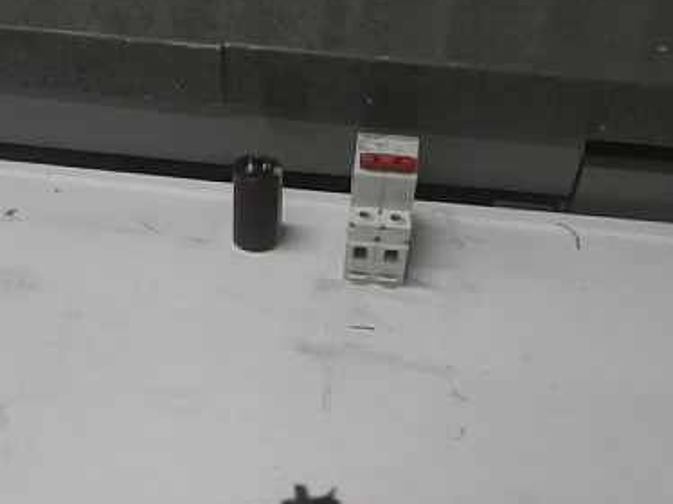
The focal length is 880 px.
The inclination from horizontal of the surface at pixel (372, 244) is 88 deg.
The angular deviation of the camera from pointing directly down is 54 deg.
